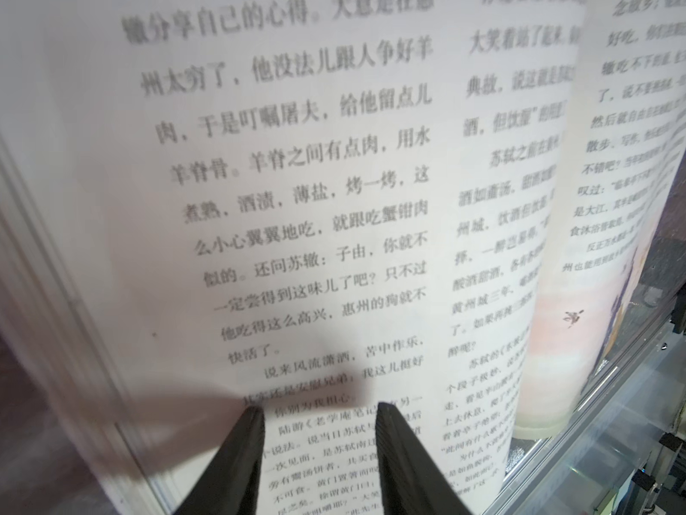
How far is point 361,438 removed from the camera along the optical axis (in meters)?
0.113

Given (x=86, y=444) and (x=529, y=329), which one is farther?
(x=529, y=329)

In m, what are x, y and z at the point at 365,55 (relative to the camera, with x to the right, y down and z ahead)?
(0.005, -0.041, 0.062)

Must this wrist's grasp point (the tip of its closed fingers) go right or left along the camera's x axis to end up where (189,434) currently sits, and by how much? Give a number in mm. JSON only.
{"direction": "left", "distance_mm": 41}

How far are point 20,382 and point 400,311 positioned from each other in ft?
0.330

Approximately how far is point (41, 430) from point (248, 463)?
53mm

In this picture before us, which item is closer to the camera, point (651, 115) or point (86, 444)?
point (86, 444)

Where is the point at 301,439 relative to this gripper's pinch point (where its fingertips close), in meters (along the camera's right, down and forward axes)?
(-0.008, 0.011, 0.007)

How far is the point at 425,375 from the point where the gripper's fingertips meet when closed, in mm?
42

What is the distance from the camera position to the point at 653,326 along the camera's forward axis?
1.185 ft

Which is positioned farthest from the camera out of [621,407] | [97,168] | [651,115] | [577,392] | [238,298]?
[621,407]

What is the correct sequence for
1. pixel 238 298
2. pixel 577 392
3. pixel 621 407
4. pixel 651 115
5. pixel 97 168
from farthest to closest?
1. pixel 621 407
2. pixel 577 392
3. pixel 651 115
4. pixel 238 298
5. pixel 97 168

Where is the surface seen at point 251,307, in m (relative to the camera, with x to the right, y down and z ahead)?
(-0.026, 0.013, 0.079)

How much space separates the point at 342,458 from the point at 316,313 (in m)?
0.064

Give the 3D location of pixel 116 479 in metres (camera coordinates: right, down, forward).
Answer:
(-0.068, 0.062, 0.081)

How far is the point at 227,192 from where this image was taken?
0.215ft

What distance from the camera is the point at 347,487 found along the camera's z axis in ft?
0.396

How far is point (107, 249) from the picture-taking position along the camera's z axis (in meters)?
0.063

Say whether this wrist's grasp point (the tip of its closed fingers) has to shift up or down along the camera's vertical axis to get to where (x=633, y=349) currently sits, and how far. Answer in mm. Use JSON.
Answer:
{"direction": "down", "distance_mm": 45}

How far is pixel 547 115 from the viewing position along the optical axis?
87 mm

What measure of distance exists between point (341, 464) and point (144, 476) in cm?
6.8

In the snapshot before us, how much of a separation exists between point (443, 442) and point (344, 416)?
0.173 ft

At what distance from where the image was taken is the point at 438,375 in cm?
11.2

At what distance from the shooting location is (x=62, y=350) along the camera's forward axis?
0.213 feet

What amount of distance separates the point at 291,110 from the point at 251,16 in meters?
0.017

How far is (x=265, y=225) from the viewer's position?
71mm

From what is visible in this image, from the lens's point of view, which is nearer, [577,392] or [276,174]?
[276,174]
